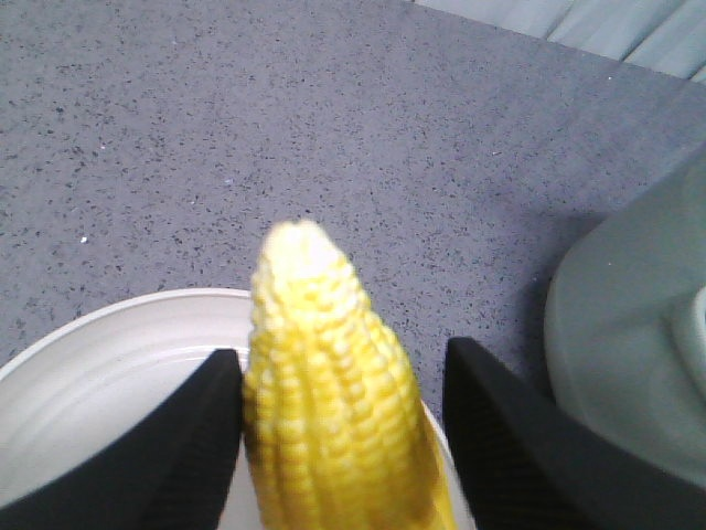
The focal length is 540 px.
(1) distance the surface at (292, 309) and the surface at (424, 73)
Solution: I get 398 mm.
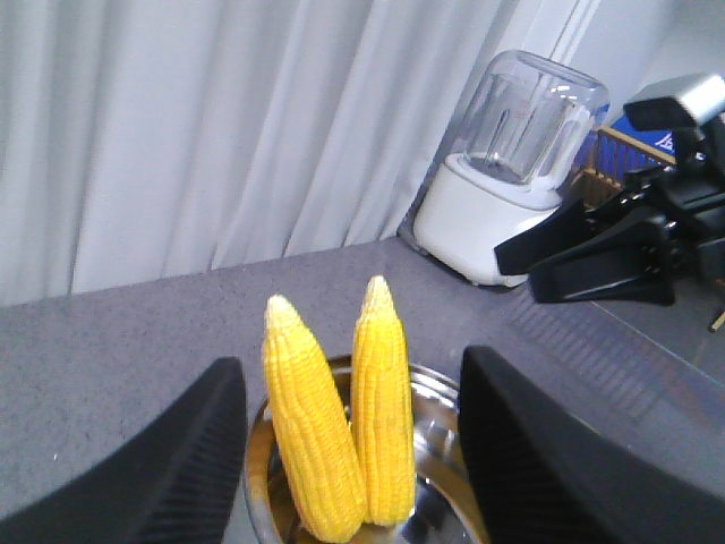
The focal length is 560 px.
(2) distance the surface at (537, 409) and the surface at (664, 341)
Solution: I get 1072 mm.
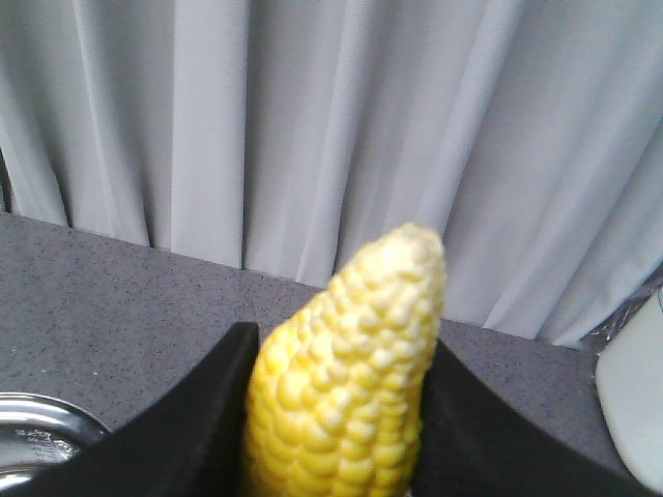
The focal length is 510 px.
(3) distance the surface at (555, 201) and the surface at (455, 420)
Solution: I get 532 mm.
